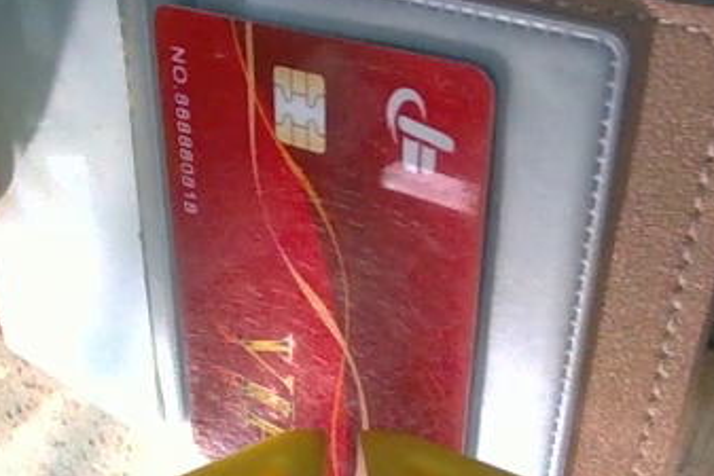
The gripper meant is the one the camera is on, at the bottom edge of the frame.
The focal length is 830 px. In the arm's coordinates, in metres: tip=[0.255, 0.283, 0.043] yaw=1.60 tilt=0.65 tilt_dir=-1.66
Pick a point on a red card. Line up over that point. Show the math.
Red card: at (327, 263)
Where the gripper would land: (443, 375)
Offset right in the image ≈ -0.019 m
Offset up in the image ≈ 0.012 m
Image right, in the arm's axes = (cos(yaw), sin(yaw)) = (cos(1.60), sin(1.60)) = (-0.029, 1.000)
Image up, in the arm's axes = (-sin(yaw), cos(yaw)) = (-1.000, -0.029)
Move = offset right × image right + offset up × image up = -0.019 × (-0.029, 1.000) + 0.012 × (-1.000, -0.029) = (-0.011, -0.019) m
Goal = tip + move = (0.255, 0.283) + (-0.011, -0.019) = (0.244, 0.264) m
Length of the move = √((-0.011)² + (-0.019)²) = 0.022 m
Lined up before the move (within 0.02 m)? 0.022 ≥ 0.02, so no
